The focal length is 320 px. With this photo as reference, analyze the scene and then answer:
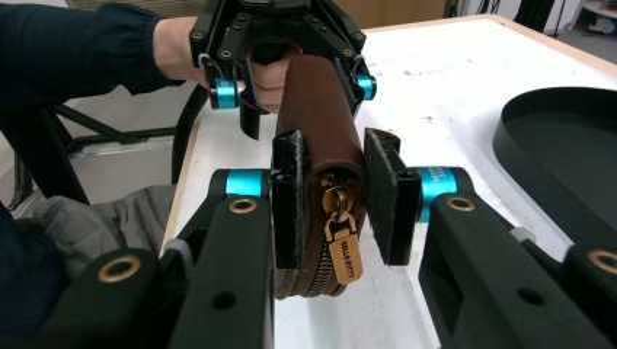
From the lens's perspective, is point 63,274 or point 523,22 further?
point 523,22

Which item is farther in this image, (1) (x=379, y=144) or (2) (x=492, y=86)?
(2) (x=492, y=86)

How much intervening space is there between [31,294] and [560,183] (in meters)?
0.406

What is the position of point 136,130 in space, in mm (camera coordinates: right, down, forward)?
(-910, -232, 1665)

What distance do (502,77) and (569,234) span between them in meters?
0.259

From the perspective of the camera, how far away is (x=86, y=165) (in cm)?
150.4

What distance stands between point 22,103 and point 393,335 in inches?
17.57

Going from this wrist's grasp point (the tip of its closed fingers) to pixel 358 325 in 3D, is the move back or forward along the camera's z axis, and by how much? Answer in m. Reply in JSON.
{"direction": "forward", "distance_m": 0.073}

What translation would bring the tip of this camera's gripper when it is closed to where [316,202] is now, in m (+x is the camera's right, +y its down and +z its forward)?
(-0.006, 0.003, -0.012)

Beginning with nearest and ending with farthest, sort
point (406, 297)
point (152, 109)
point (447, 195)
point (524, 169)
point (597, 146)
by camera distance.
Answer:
1. point (447, 195)
2. point (406, 297)
3. point (524, 169)
4. point (597, 146)
5. point (152, 109)

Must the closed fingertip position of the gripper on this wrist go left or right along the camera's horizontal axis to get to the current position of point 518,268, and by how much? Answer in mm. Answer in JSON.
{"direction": "right", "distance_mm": 29}

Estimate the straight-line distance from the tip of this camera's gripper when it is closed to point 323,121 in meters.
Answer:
0.027

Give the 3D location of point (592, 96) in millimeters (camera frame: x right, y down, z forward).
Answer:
(277, -75, 306)

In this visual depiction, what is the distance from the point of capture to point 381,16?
1.759 m

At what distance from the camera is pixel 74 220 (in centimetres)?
34.5

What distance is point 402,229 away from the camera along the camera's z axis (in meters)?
0.087

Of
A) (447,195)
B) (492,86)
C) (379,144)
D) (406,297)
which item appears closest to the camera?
(447,195)

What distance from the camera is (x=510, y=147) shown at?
0.863ft

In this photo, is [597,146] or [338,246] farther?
[597,146]

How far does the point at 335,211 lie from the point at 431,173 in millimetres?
31

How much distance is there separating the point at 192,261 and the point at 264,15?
19.1 centimetres

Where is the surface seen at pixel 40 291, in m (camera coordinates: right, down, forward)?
(-0.219, 0.096, 0.256)

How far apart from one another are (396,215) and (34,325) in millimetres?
309

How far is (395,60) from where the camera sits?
1.552 ft

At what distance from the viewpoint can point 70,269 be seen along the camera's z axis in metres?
0.323

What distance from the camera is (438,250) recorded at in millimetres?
78

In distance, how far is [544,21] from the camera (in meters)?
1.197
